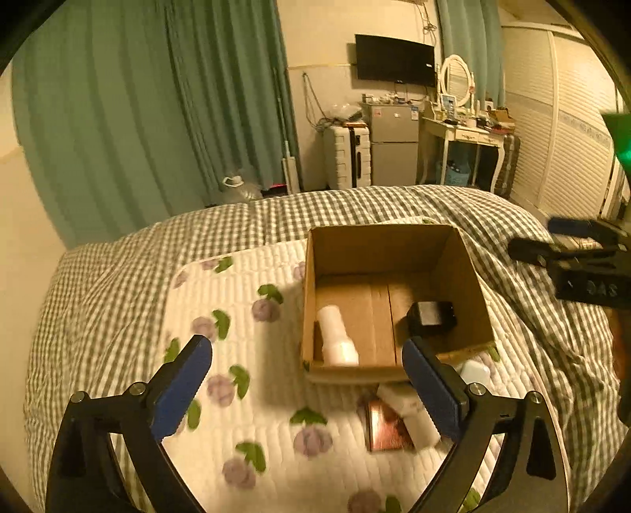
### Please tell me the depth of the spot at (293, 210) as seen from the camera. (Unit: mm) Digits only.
532

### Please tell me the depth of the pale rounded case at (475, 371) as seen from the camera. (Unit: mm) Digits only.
255

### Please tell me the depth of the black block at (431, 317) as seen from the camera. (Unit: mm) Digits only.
294

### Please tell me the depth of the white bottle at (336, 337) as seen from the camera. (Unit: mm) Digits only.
301

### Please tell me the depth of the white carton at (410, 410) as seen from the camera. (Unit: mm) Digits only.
233

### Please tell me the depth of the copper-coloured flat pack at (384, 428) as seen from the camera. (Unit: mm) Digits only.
240

